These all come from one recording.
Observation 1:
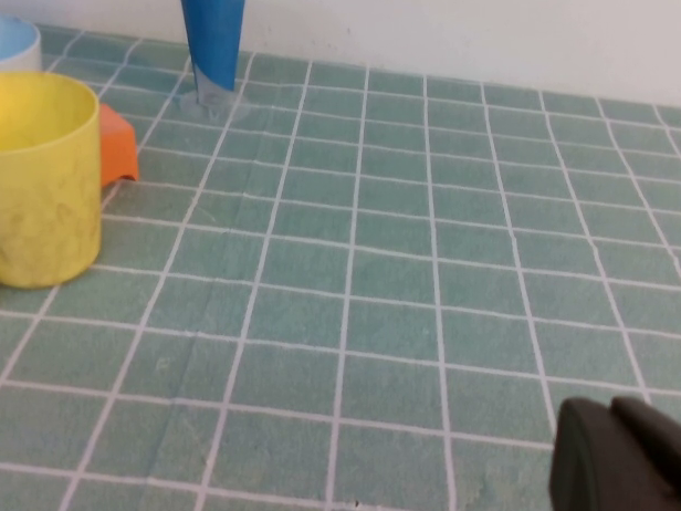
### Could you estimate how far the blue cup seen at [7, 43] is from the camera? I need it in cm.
38.2 cm

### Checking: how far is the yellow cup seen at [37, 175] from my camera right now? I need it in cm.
29.1 cm

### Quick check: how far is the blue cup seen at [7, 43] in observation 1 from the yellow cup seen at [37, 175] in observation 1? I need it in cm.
13.8 cm

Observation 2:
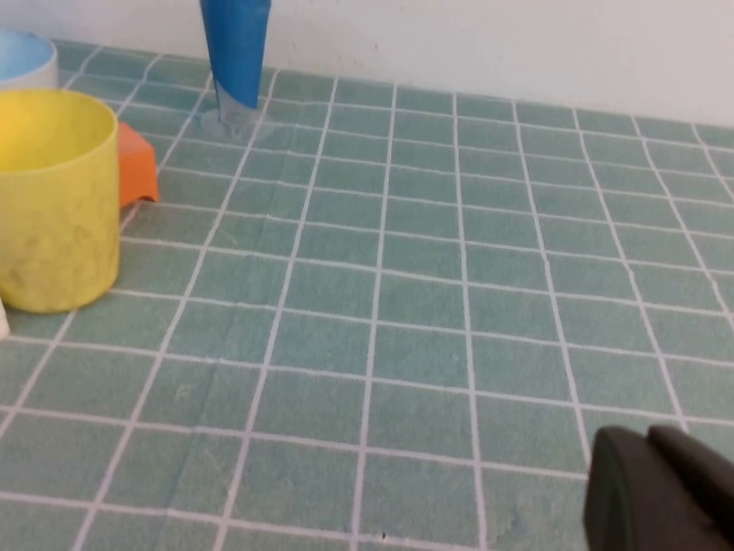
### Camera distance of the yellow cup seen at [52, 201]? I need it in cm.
29.5 cm

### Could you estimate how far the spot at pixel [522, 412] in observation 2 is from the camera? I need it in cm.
32.5 cm

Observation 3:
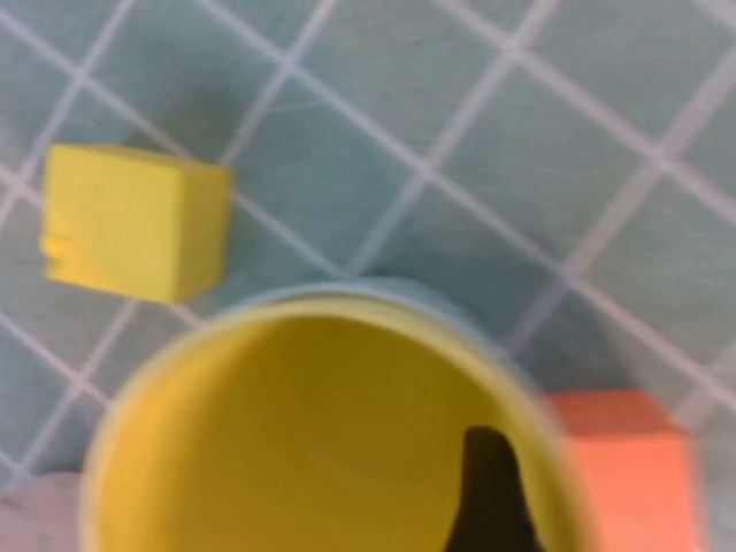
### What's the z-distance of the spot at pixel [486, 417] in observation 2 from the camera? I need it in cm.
32.1 cm

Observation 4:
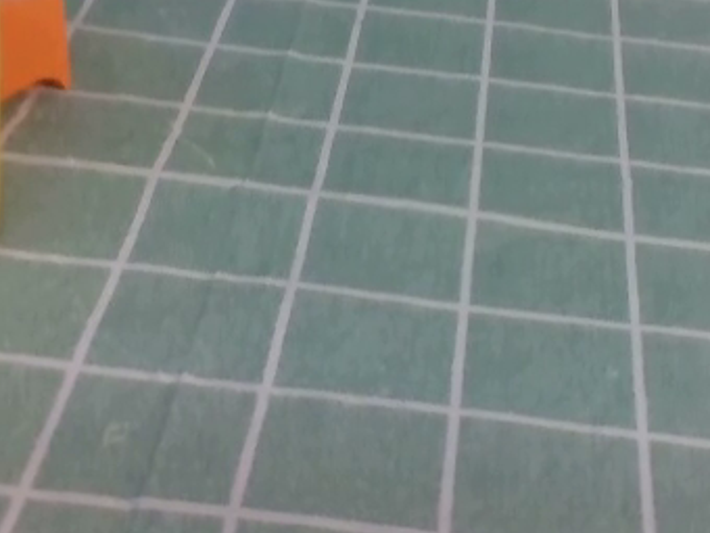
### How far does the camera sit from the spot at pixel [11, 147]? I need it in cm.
39.7 cm

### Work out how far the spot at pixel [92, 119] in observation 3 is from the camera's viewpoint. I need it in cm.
19.8 cm

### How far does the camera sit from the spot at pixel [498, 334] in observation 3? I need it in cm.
18.8 cm

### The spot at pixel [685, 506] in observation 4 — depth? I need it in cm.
31.2 cm

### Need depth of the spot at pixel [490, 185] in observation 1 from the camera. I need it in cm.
45.7 cm

